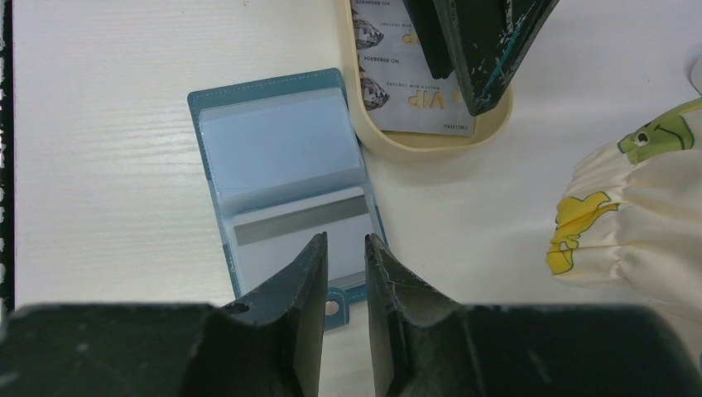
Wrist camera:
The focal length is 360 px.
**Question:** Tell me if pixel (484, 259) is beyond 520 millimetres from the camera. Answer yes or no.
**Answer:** No

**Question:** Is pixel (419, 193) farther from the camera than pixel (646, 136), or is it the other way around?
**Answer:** Pixel (419, 193)

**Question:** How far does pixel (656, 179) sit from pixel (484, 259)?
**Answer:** 148 millimetres

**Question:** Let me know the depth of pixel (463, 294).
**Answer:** 249 millimetres

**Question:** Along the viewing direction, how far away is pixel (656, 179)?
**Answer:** 115 millimetres

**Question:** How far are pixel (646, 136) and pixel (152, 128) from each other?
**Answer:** 259 millimetres

